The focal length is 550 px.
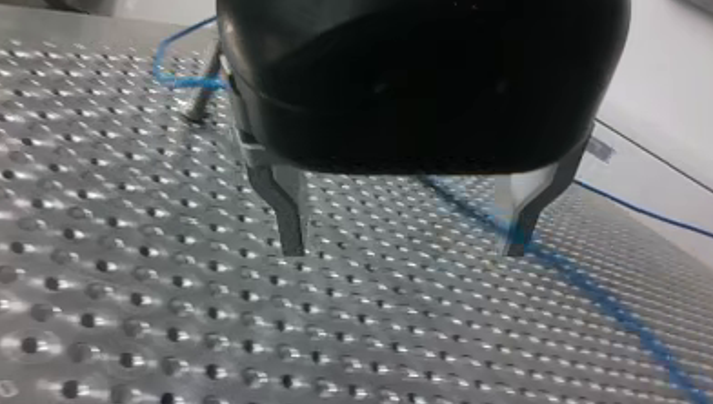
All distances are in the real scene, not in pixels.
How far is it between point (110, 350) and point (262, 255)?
0.297 ft

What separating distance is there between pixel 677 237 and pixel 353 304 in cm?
99.6

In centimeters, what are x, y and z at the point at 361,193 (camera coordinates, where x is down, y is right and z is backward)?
(-0.5, 0.3, -36.5)

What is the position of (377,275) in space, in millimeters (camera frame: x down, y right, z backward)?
(39, 11, -293)

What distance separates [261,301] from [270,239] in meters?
0.048

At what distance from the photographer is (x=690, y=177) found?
3.357 feet

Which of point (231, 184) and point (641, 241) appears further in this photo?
point (641, 241)

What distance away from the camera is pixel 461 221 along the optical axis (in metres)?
0.409

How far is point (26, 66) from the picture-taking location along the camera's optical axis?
0.986 ft

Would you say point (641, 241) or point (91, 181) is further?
point (641, 241)

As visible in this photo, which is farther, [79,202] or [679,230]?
[679,230]

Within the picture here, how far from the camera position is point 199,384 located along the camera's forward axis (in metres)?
0.185

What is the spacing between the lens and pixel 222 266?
9.52 inches

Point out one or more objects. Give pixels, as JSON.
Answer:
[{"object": "thin blue cable", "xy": [599, 290]}]

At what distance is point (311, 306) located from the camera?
0.809ft

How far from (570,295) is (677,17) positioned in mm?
1082

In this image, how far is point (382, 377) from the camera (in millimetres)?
229

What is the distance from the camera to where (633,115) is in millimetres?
1276
